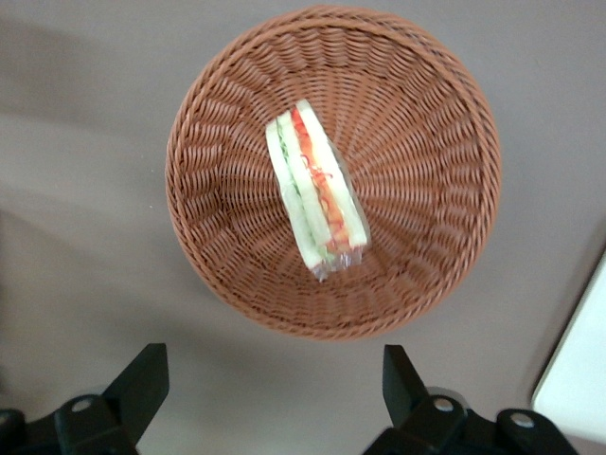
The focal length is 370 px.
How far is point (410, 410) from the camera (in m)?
0.111
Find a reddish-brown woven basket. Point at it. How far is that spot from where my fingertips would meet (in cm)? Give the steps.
Where the fingertips would meet: pixel (278, 350), depth ≈ 16.3 cm
Reddish-brown woven basket: pixel (404, 113), depth ≈ 33.9 cm
Forward = object depth − fingertip depth = 33.9 − 16.3 = 17.6 cm
Right of the fingertips ≈ 10.4 cm
Down from the fingertips ≈ -16.2 cm
Total distance = √(forward² + right² + down²) = √(17.6² + 10.4² + (-16.2)²) = 26.1 cm
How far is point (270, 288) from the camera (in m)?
0.380
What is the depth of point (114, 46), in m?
0.351
